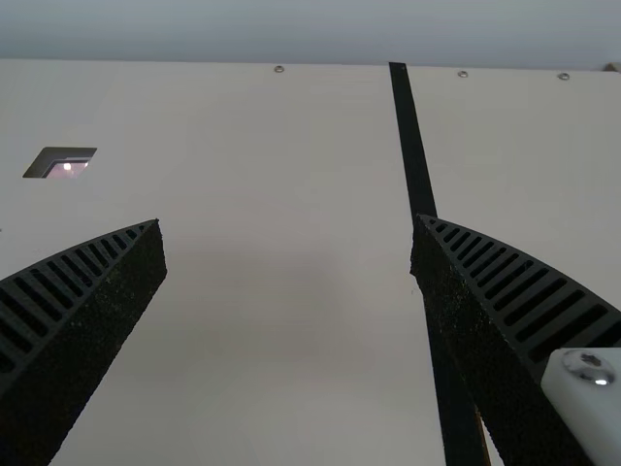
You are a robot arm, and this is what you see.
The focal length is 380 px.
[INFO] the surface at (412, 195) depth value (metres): 0.38
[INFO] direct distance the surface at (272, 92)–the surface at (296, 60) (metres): 0.13
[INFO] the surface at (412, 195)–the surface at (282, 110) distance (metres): 0.20
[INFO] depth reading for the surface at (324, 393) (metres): 0.26
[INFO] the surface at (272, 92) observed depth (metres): 0.50
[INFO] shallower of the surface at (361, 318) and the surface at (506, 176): surface at (361, 318)
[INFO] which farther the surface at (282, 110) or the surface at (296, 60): surface at (296, 60)
